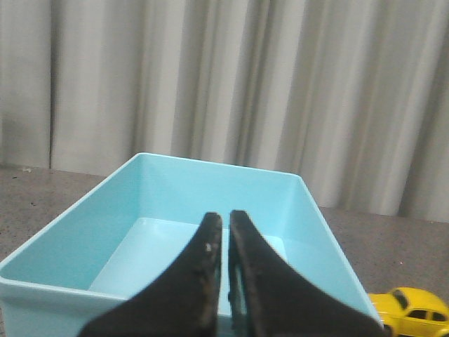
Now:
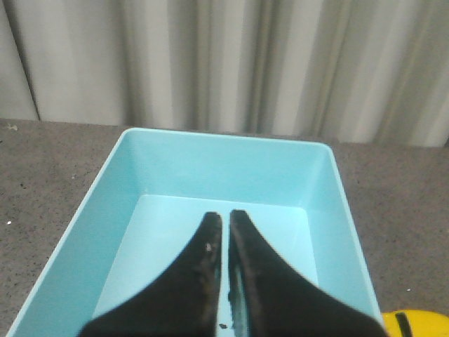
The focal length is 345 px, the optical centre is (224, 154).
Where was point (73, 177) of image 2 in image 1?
hidden
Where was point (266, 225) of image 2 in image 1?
hidden
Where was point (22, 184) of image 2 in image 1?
[32, 203]
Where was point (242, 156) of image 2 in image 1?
[229, 181]
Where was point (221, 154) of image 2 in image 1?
[212, 178]
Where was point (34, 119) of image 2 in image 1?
[46, 166]
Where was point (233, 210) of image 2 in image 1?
on the gripper
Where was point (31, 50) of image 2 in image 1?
[61, 107]
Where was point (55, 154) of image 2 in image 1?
[63, 188]
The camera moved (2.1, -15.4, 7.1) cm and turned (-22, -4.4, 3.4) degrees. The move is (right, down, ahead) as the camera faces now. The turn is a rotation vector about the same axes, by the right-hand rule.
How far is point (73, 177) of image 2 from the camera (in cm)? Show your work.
Same point in image 1: hidden, so can't triangulate
Depth ≈ 47.5 cm
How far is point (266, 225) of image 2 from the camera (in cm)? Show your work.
Same point in image 1: hidden, so can't triangulate
Depth ≈ 42.3 cm
